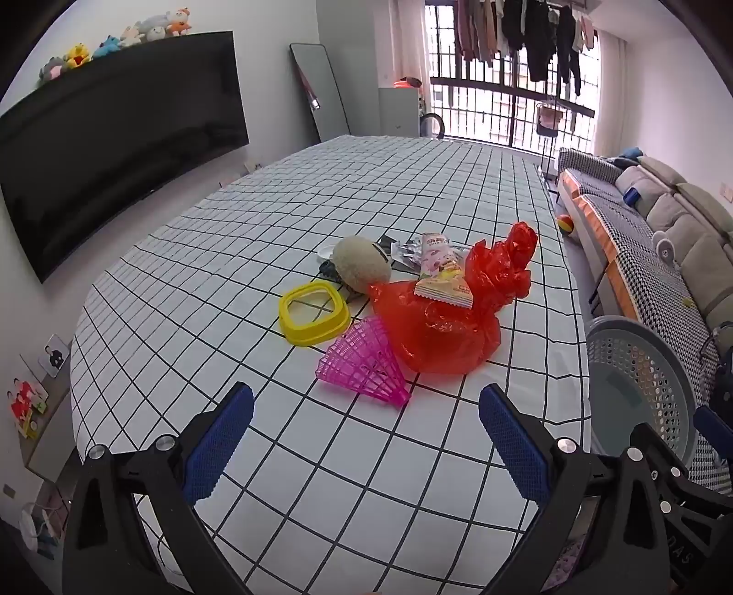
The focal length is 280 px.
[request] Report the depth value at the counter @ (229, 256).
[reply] Seen from the camera, the counter @ (229, 256) lies at a depth of 39.5 cm.
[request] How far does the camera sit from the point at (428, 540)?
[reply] In this image, the depth of the point at (428, 540) is roughly 13.4 cm.
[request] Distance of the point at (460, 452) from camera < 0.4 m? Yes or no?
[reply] Yes
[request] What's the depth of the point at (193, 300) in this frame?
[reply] In this image, the depth of the point at (193, 300) is roughly 32.5 cm.
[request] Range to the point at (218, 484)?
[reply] The point at (218, 484) appears at a camera distance of 16.4 cm.
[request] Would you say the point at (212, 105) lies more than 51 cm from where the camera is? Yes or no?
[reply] Yes
